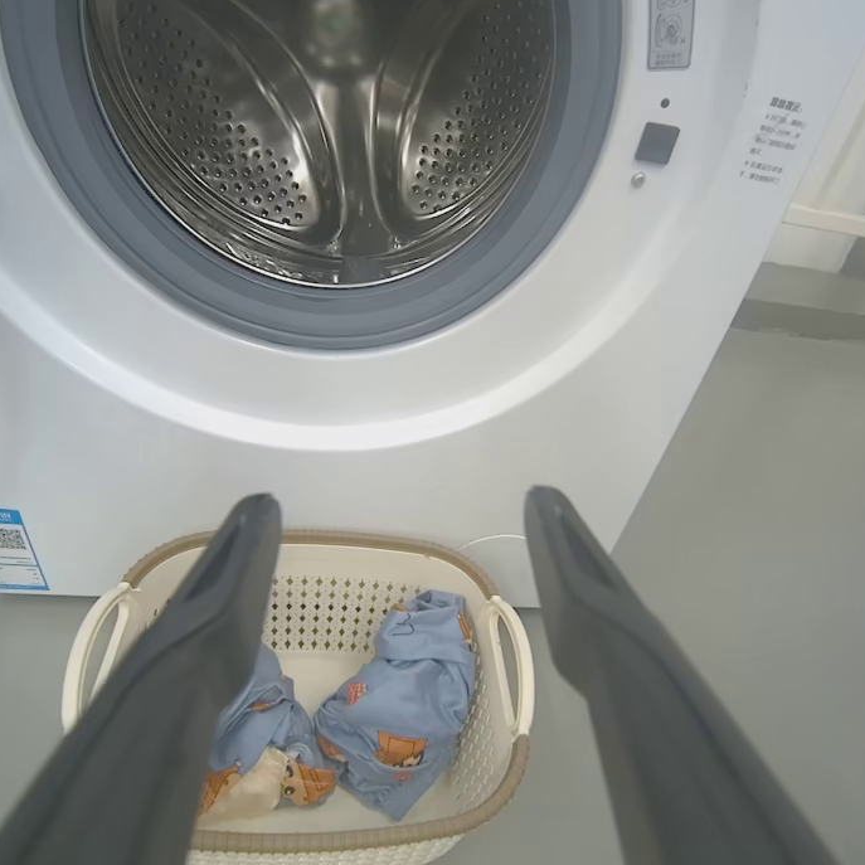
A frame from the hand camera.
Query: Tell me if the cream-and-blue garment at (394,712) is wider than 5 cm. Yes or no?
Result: Yes
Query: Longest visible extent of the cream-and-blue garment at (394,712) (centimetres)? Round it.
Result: 15
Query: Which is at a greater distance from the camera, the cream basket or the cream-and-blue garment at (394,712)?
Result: cream basket
